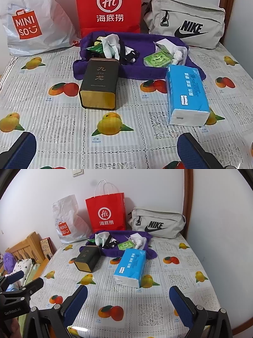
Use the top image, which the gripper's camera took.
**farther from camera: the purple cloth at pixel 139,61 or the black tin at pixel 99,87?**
the purple cloth

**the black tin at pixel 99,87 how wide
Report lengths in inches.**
around 3.0 inches

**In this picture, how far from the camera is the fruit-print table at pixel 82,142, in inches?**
around 13.0 inches

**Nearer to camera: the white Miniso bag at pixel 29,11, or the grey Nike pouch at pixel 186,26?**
the white Miniso bag

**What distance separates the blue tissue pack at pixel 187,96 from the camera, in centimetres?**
around 33.8 centimetres

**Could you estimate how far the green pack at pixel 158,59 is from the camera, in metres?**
around 0.488 metres

